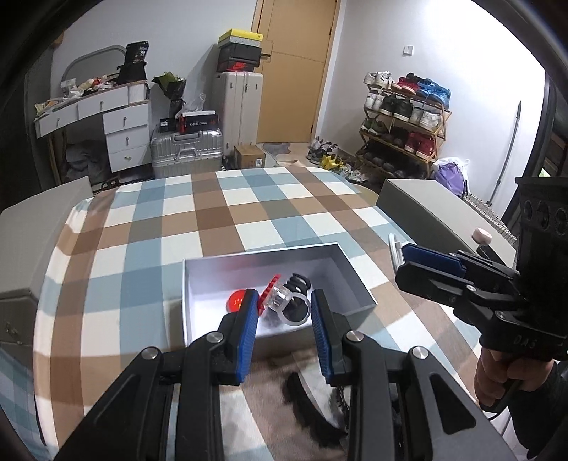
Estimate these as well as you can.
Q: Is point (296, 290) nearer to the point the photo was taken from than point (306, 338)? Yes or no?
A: No
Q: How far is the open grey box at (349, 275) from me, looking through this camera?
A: About 23.9 cm
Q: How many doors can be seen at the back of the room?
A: There is one door at the back of the room.
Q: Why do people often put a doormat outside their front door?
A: It lets people wipe dirt and water off their shoes before going inside.
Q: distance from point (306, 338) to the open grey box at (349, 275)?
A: About 8.9 cm
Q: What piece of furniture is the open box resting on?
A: Bed
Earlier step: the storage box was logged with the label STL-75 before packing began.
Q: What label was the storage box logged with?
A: The storage box was logged with the label STL-75.
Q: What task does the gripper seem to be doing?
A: Putting items into a box
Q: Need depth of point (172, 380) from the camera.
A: About 6.1 cm
